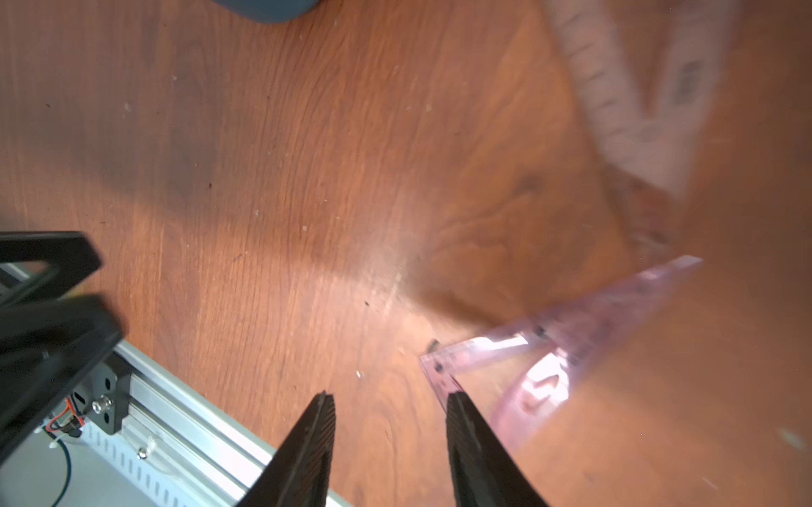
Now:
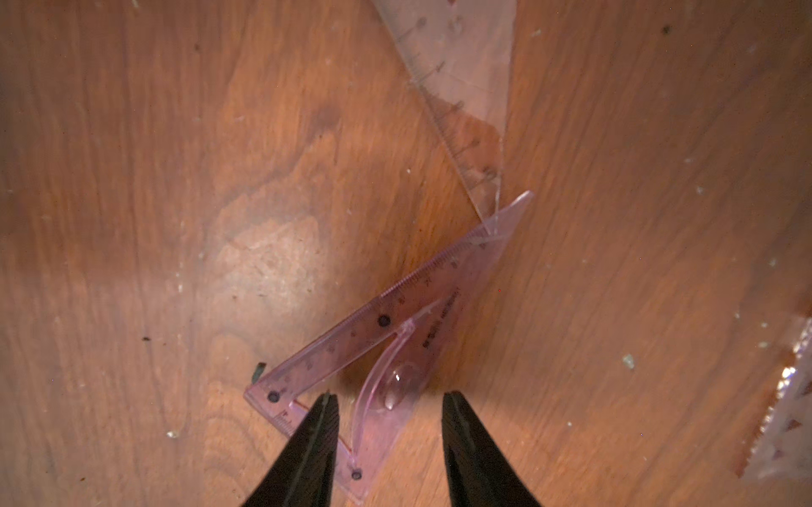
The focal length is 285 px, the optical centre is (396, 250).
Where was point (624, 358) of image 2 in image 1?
[787, 434]
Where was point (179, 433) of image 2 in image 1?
[364, 375]
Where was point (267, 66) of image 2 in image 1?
[499, 146]
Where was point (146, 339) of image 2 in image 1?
[366, 303]
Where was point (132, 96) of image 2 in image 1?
[410, 156]
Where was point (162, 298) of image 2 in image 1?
[386, 280]
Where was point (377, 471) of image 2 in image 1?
hidden
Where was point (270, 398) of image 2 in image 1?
[436, 369]
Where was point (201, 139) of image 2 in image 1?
[443, 186]
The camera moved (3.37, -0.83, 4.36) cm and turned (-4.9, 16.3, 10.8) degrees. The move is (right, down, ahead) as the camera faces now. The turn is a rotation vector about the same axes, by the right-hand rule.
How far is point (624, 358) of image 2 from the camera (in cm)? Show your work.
Match in image 1: (787, 434)
Lens distortion: small, but non-square pixels can throw off triangulation
Depth by eye ≈ 10.5 cm
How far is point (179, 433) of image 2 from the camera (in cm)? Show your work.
Match in image 1: (364, 375)
Lens distortion: small, but non-square pixels can throw off triangulation
Depth by eye ≈ 11.0 cm
